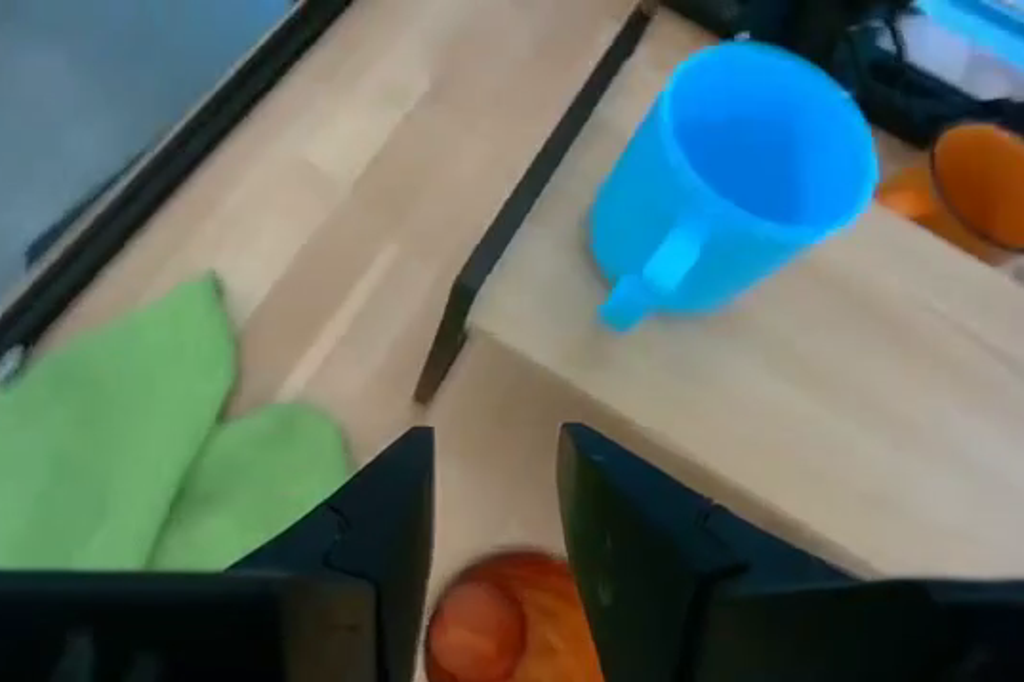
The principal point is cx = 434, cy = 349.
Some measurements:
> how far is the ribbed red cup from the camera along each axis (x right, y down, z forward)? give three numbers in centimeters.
(3.1, 16.6, 37.7)
